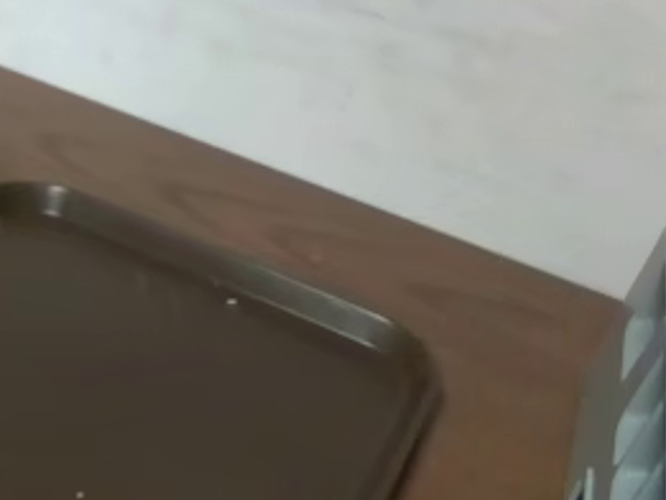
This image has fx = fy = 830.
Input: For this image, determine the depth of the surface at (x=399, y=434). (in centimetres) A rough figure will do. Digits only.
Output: 40
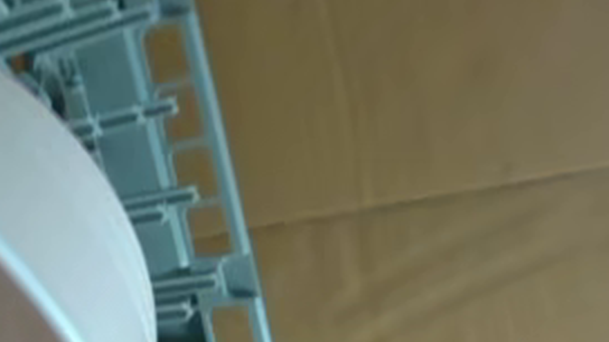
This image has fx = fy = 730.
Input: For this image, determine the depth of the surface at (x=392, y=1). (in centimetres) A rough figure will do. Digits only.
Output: 53
